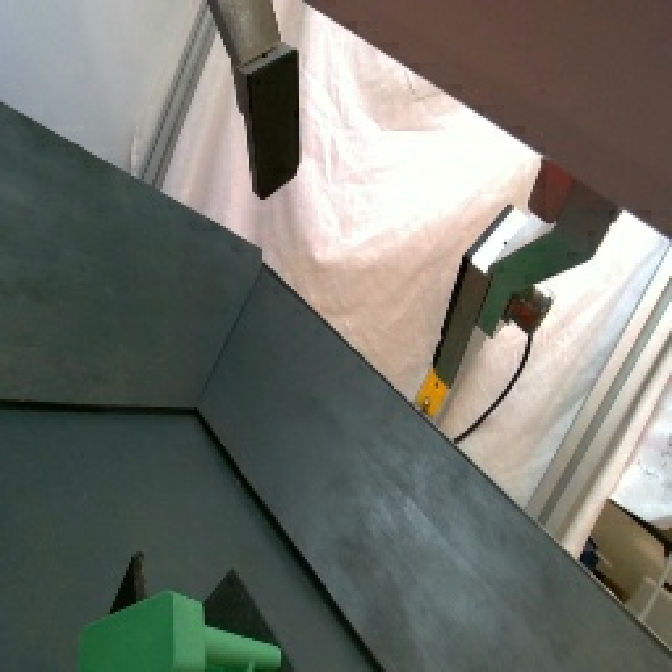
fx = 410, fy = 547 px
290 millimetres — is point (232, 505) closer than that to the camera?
Nope
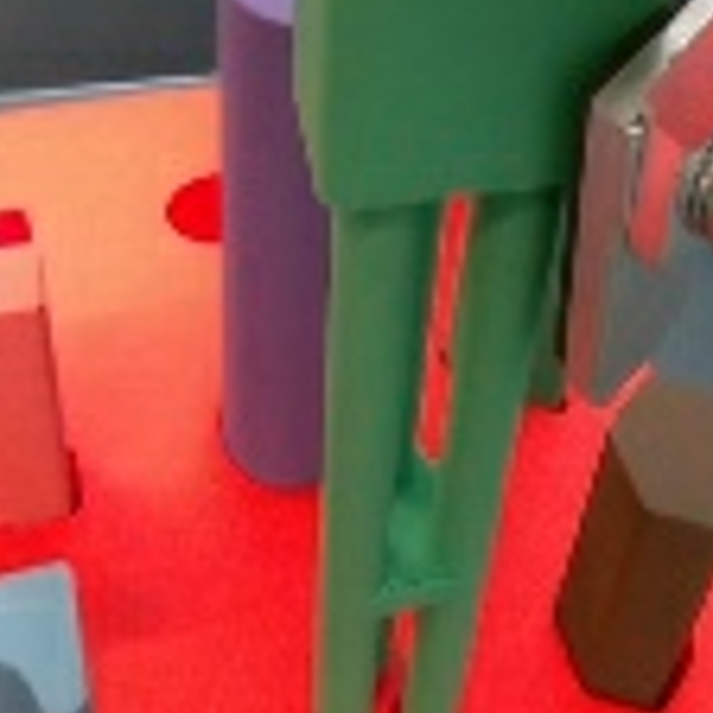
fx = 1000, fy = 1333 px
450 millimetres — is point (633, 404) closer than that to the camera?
Yep
